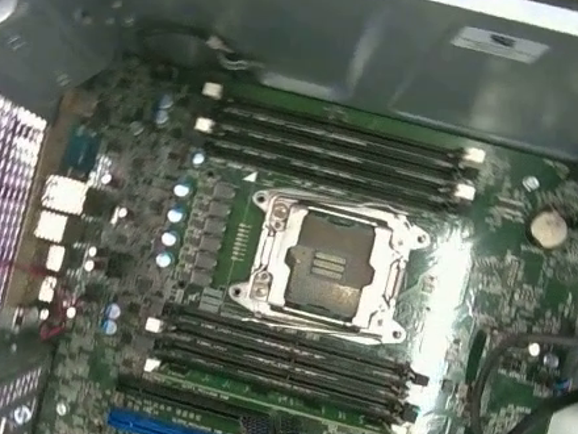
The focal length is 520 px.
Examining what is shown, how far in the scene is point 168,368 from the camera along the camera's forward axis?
11.45 inches

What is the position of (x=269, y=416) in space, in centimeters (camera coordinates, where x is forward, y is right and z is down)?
(29.1, -1.1, 11.4)

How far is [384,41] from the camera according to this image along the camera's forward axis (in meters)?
0.213

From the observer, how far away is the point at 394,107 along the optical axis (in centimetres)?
29.1

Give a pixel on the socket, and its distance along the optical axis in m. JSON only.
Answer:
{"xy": [327, 261], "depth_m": 0.297}

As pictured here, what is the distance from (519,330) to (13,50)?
0.288 metres

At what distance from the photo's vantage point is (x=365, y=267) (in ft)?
0.975

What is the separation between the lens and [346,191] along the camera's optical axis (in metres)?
0.303

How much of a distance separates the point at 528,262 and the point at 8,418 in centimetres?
29.6

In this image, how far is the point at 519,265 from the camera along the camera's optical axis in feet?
0.991

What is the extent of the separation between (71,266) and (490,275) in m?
0.242

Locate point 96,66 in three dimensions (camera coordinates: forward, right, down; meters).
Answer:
(0.251, -0.095, -0.074)

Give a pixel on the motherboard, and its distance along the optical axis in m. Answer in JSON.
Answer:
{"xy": [485, 291], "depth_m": 0.300}

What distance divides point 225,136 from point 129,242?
0.084 meters

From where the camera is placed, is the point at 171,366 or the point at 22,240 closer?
the point at 22,240

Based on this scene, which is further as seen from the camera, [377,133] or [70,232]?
[377,133]

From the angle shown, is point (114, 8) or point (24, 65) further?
point (114, 8)

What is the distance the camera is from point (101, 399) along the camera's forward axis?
0.291 meters

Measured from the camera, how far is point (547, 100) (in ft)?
0.762
